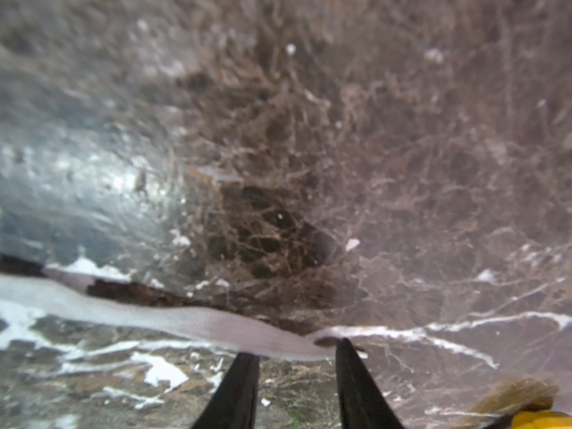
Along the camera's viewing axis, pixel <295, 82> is 0.052 m out.
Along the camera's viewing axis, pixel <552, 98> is 0.061 m out.
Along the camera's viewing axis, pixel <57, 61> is 0.046 m out.
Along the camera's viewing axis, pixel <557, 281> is 0.106 m out.
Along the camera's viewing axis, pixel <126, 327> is 0.084 m out.
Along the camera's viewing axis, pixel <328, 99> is 0.054 m out.
